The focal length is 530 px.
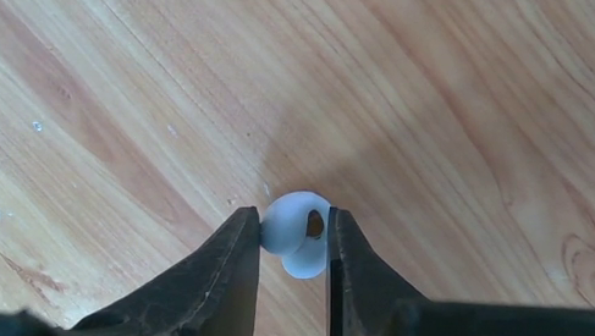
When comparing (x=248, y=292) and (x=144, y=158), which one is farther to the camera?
(x=144, y=158)

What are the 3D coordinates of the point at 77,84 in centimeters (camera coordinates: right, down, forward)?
(-6.5, -2.5, 15.5)

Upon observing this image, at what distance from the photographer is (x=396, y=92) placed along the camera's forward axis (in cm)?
13.8

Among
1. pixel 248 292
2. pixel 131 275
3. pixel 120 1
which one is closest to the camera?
pixel 248 292

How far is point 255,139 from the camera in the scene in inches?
5.95

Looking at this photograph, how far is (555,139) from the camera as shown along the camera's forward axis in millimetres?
135

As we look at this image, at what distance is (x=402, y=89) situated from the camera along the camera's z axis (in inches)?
5.41

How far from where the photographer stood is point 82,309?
0.626 ft

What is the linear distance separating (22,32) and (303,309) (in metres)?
0.120

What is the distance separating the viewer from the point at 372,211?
153 mm

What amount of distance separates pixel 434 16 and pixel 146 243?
0.373 feet

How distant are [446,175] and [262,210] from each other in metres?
0.055

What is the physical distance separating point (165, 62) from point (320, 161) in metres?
0.052

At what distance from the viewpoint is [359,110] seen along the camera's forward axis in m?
0.142

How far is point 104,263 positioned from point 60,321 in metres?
0.036

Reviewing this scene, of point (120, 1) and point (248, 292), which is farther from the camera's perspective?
point (120, 1)

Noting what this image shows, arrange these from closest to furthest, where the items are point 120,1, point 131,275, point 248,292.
point 248,292
point 120,1
point 131,275

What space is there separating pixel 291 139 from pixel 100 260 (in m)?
0.082

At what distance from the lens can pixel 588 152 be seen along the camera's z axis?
13.5 cm

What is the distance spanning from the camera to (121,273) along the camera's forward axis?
0.181 metres

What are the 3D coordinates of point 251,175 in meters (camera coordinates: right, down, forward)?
(-0.014, 0.002, 0.156)

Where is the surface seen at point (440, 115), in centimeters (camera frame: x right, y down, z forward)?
(3.8, -1.4, 13.8)

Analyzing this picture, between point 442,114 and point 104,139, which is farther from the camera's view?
point 104,139
